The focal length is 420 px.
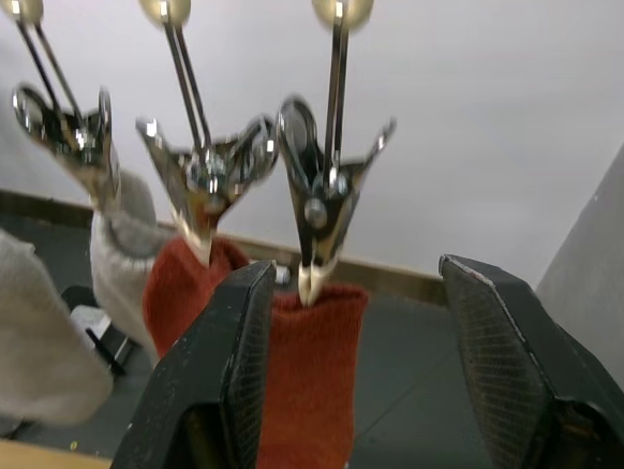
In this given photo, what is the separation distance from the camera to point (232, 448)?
65 mm

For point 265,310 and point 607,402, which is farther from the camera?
point 265,310

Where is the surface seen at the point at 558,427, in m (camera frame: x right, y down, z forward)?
(0.036, 0.028, 0.060)

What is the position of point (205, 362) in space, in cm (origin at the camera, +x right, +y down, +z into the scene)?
(-1.6, 2.0, 6.5)

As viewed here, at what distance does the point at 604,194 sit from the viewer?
76.4cm

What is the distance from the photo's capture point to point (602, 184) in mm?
776

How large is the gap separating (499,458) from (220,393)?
0.163 ft

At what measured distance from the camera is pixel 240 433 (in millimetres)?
67

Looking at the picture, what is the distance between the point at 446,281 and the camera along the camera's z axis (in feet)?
0.337

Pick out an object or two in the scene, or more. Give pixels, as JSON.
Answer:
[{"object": "rust-red sock", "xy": [300, 389]}, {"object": "light grey sock", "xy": [118, 260]}]

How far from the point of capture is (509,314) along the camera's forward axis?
0.070m

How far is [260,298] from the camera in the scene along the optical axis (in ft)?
0.276

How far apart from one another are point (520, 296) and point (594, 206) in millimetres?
875

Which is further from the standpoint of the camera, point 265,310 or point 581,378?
point 265,310

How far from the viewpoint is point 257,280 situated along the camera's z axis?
8.6 centimetres
